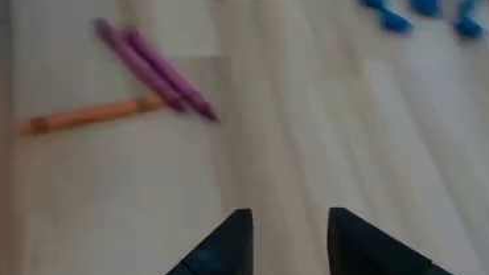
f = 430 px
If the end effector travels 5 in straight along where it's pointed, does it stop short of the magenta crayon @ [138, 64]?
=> yes
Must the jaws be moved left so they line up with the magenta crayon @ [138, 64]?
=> yes
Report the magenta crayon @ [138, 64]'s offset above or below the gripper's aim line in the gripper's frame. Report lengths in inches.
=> 0.4 up
